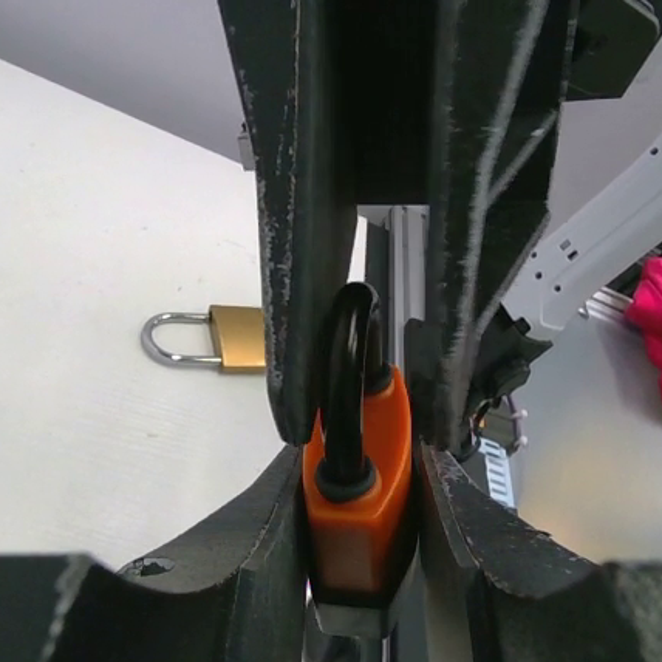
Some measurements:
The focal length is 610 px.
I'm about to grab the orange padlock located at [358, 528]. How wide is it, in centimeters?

2.1

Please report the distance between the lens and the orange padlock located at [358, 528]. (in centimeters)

10.6

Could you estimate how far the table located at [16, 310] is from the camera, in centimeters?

45.6

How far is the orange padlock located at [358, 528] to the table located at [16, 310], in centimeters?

44.7

